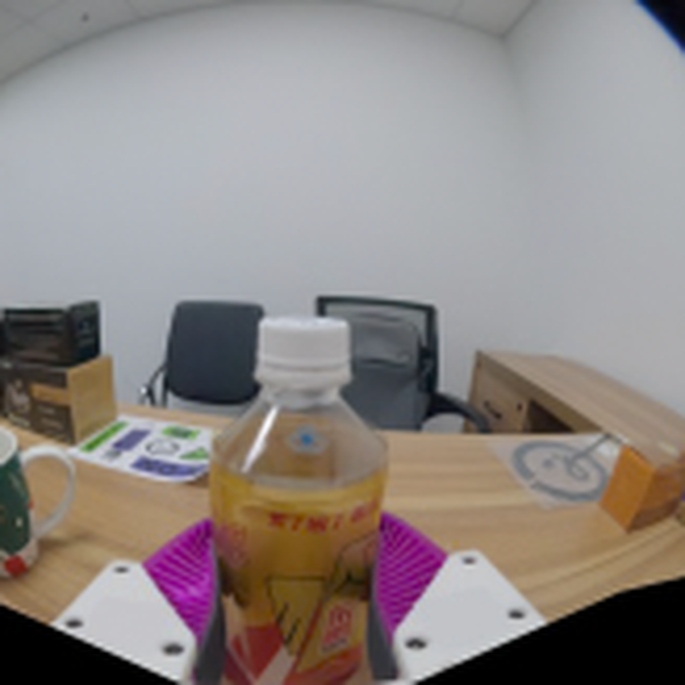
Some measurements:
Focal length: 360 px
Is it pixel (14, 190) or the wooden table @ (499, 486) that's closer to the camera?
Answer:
wooden table @ (499, 486)
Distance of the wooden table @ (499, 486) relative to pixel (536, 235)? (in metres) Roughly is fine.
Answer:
1.5
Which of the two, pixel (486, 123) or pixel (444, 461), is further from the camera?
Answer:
pixel (486, 123)
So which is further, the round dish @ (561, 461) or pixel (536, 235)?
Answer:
pixel (536, 235)
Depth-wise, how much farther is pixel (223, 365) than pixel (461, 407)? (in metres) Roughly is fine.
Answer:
0.2
